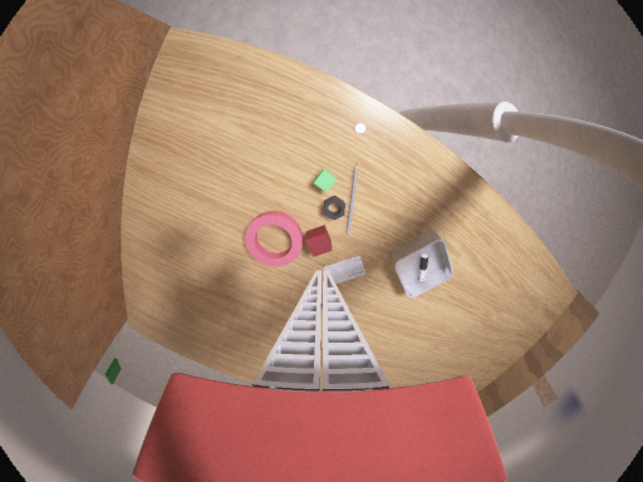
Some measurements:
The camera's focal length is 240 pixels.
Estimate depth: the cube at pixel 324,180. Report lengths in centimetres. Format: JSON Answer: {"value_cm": 40.1}
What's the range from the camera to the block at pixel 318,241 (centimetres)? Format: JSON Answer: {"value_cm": 44.4}
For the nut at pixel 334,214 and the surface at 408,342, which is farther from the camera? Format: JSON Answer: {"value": "surface at 408,342"}
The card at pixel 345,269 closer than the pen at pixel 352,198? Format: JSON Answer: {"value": false}
